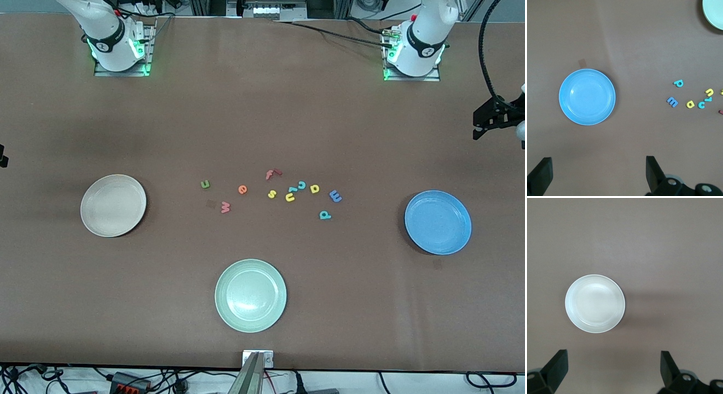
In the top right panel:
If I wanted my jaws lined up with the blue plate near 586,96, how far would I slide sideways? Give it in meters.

left 0.074m

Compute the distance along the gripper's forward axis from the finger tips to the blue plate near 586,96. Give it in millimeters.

412mm

